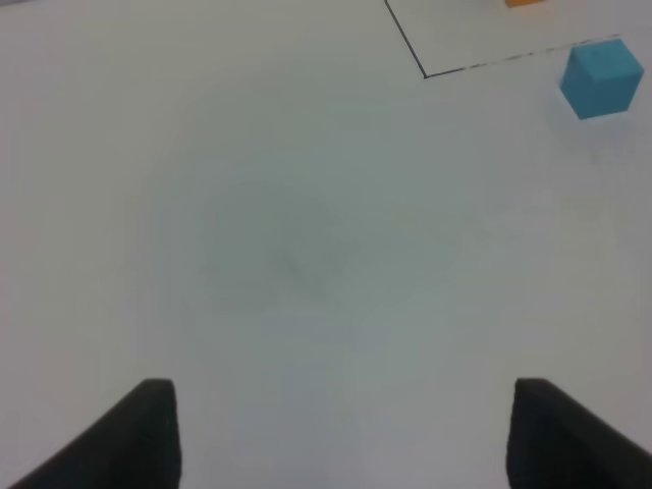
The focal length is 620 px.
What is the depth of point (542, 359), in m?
0.362
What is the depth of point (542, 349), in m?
0.365
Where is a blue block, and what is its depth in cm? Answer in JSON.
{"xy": [603, 75], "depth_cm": 44.8}
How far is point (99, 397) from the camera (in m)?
0.362
